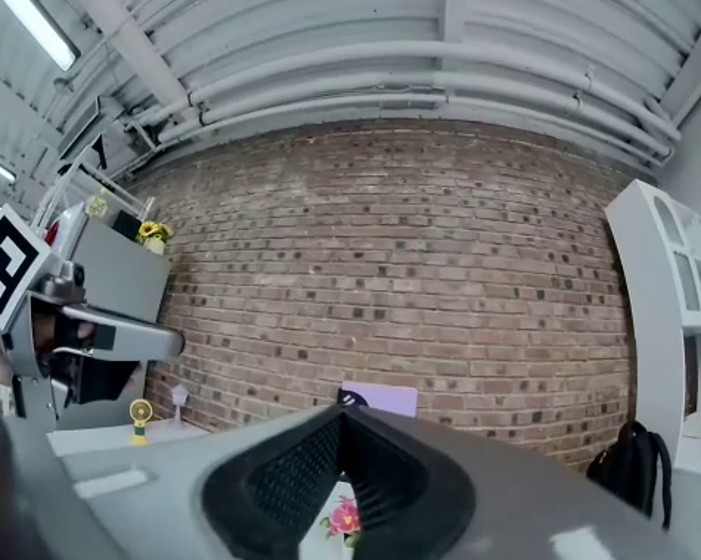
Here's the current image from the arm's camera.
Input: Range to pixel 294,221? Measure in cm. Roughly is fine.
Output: 102 centimeters
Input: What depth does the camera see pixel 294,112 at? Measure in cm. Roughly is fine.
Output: 127 centimeters
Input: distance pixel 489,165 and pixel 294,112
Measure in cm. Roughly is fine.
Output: 121 centimeters
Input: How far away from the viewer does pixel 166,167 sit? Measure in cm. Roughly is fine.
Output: 149 centimeters
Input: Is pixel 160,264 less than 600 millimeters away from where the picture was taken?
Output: Nope
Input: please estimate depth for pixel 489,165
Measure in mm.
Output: 992 millimeters
